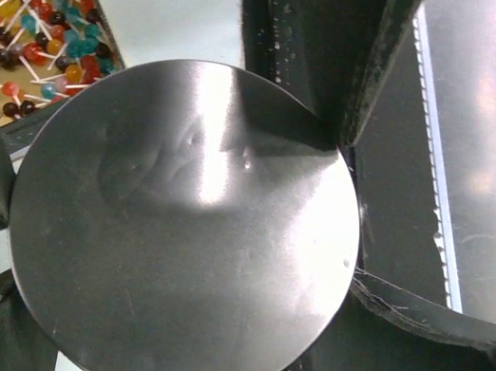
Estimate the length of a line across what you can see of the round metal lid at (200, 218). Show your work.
Real size ≈ 7.9 cm
Opposite edges: (39, 323), (325, 138)
Apparent size = sqrt((325 - 39)^2 + (323 - 138)^2) = 341 px
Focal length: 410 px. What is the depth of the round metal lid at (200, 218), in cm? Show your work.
Distance from the camera = focal length * real size / apparent size = 410 * 7.9 / 341 = 9.5 cm
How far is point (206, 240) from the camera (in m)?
0.093
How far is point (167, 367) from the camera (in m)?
0.085
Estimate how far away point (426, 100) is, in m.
0.334
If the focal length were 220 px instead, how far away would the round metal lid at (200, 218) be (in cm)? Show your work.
Distance from the camera = focal length * real size / apparent size = 220 * 7.9 / 341 = 5.1 cm
